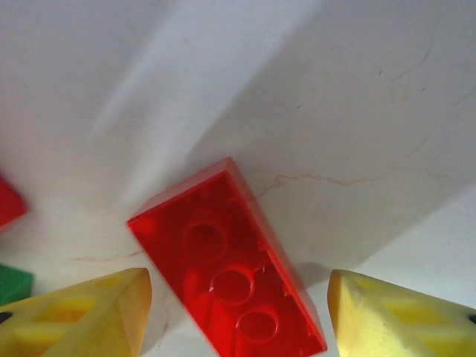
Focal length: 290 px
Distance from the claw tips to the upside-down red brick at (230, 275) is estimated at 0.8 centimeters.
